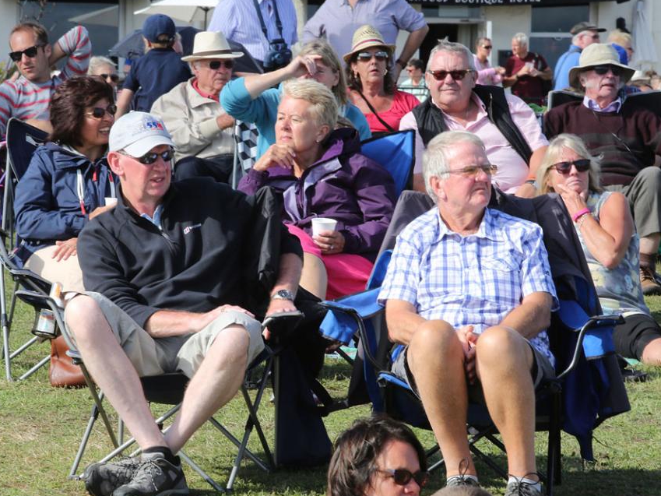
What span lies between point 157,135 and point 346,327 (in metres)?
0.98

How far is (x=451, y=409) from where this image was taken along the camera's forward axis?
8506mm

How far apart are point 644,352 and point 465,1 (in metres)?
34.3

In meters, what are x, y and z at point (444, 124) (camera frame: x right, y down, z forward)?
(0.59, -0.64, 14.29)

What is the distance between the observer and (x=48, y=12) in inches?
1783

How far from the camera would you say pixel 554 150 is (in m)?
12.0

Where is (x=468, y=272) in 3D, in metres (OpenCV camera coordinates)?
(0.46, 0.08, 9.20)

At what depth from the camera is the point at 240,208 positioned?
10.0m

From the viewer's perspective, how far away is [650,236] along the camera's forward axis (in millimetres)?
17962

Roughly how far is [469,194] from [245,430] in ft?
3.65

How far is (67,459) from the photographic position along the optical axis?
9881 millimetres

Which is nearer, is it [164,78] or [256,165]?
[256,165]

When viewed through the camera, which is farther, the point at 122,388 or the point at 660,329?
the point at 660,329

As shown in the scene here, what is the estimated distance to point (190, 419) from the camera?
894cm

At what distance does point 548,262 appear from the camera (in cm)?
927

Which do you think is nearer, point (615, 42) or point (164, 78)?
point (164, 78)

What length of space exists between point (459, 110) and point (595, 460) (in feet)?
15.7

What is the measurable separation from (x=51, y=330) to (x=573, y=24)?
38.5 metres

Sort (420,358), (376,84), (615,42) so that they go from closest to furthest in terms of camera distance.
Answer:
(420,358) < (376,84) < (615,42)

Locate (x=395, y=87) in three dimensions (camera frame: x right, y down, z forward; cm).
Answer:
(37, -92, 1593)

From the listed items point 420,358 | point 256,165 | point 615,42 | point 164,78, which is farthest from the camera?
point 615,42

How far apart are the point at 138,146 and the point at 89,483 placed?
1.39 m

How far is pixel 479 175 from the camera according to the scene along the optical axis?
9292 mm
